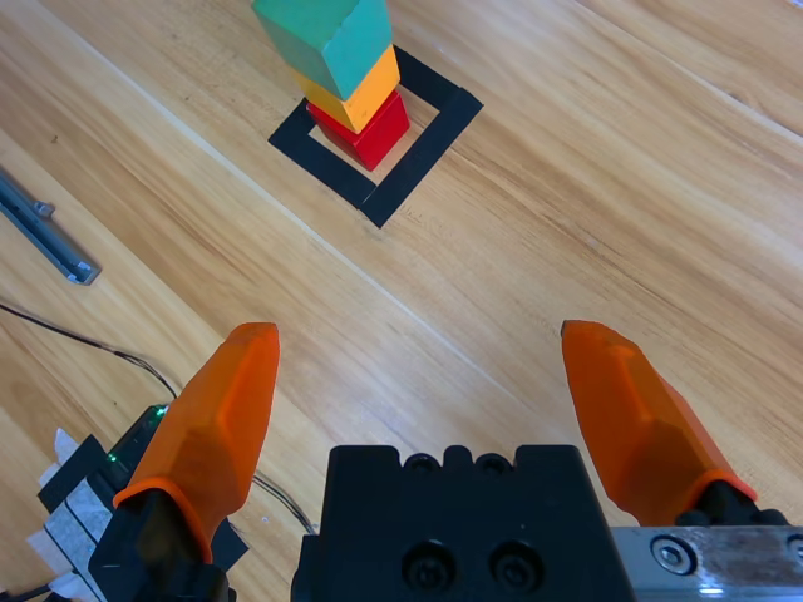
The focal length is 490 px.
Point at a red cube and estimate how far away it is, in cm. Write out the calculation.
Location: (366, 147)
Opposite edges: (329, 138), (408, 126)
Size in the image = sqrt((408 - 329)^2 + (138 - 126)^2) = 80 px
Real size ≈ 4.9 cm
Depth = focal length * real size / size in the image = 490 * 4.9 / 80 = 30.0 cm
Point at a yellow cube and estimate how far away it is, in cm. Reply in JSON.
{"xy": [355, 112], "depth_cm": 25.8}
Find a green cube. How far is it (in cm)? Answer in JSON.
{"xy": [333, 40], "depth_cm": 20.0}
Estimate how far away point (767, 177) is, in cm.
27.7
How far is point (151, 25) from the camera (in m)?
0.358
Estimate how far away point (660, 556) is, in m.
0.072
